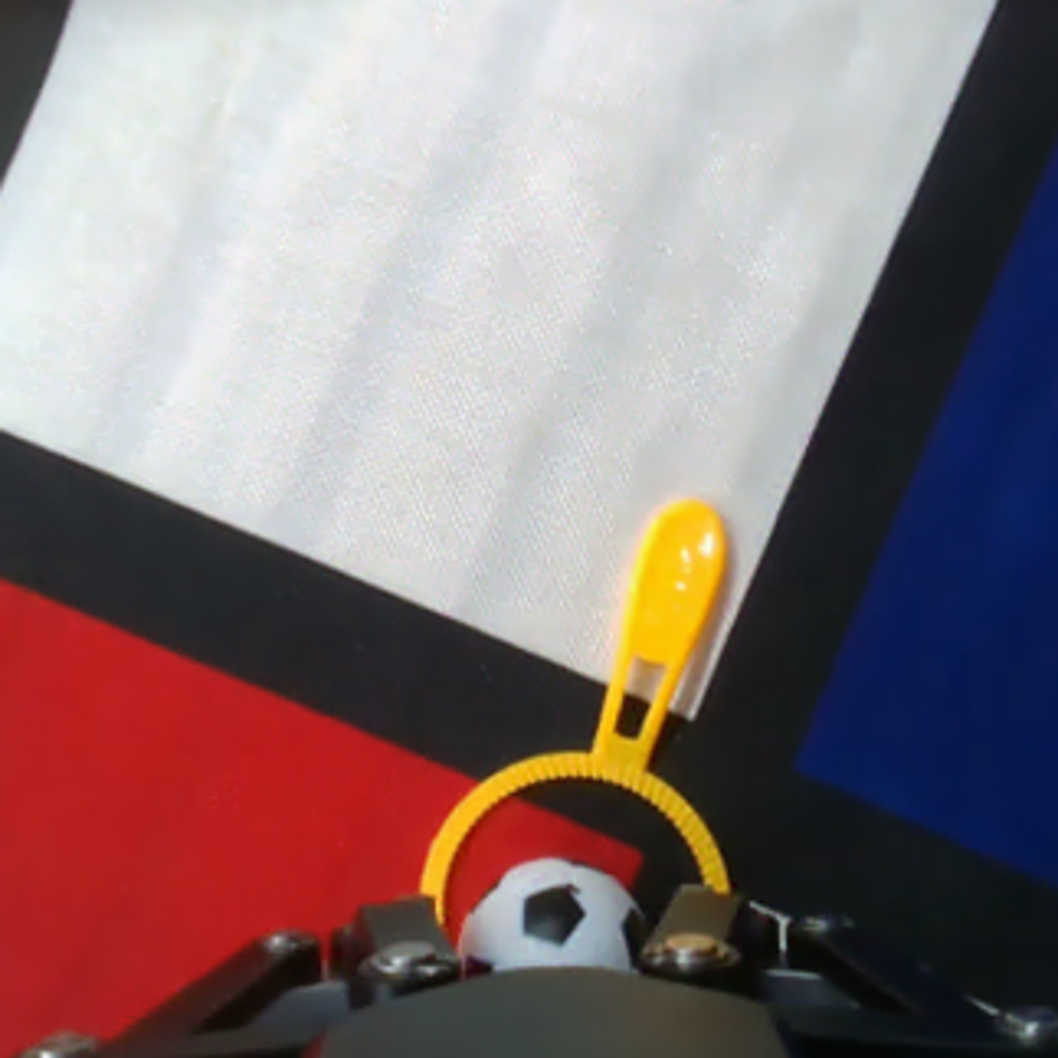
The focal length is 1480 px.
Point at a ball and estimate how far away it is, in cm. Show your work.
Pixel: (555, 915)
Endpoints: (470, 913), (640, 913)
Size in the image = 640 − 470 = 170 px
Physical size ≈ 3.0 cm
Distance from the camera = focal length × physical size / size in the image = 1480 × 3.0 / 170 = 26.1 cm
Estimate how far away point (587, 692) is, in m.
0.287
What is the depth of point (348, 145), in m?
0.293
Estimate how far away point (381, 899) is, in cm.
28.8
